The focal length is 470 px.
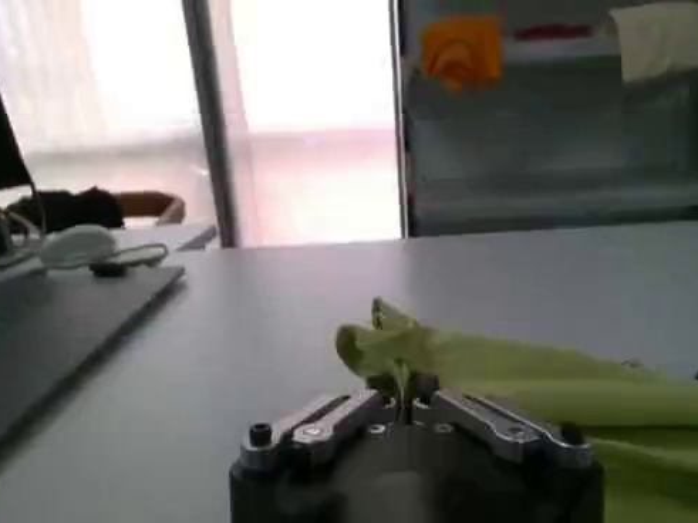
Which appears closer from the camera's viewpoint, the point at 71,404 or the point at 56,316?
the point at 71,404

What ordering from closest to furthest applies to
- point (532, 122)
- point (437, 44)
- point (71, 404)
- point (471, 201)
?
point (71, 404), point (437, 44), point (471, 201), point (532, 122)

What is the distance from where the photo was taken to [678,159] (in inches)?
55.99

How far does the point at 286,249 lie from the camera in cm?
63.5

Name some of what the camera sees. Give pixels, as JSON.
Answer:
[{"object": "shirt", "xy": [393, 346]}]

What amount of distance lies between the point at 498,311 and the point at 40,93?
2048mm

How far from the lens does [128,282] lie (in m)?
0.51

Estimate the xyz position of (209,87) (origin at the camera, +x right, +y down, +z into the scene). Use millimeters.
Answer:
(-503, -630, 1728)

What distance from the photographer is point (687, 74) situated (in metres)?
1.35

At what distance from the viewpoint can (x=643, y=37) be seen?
101.8 cm

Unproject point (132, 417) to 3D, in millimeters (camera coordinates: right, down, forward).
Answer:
(-129, 93, 284)

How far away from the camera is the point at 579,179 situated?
131.2 centimetres

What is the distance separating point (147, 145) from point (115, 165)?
15.7 centimetres

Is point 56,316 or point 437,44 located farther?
point 437,44

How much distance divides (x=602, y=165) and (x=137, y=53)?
166.9cm

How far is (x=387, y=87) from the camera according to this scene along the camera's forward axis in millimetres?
1625

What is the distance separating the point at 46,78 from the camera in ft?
5.93

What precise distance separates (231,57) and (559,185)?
3.950 feet
